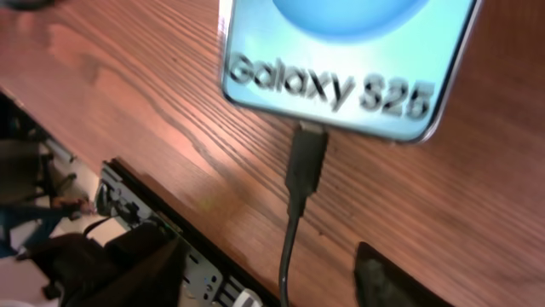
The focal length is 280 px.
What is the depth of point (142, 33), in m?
0.327
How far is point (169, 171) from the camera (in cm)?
36.0
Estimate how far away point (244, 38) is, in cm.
9.0
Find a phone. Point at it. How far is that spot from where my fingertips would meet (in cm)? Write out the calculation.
Where the fingertips would meet: pixel (269, 254), depth ≈ 9.5 cm
Phone: pixel (339, 63), depth ≈ 8.2 cm
Ahead = object depth - fingertip depth = 8.2 - 9.5 = -1.3 cm
Right of the fingertips ≈ 2.1 cm
Down from the fingertips ≈ -6.1 cm
Total distance = √(ahead² + right² + down²) = √((-1.3)² + 2.1² + (-6.1)²) = 6.6 cm
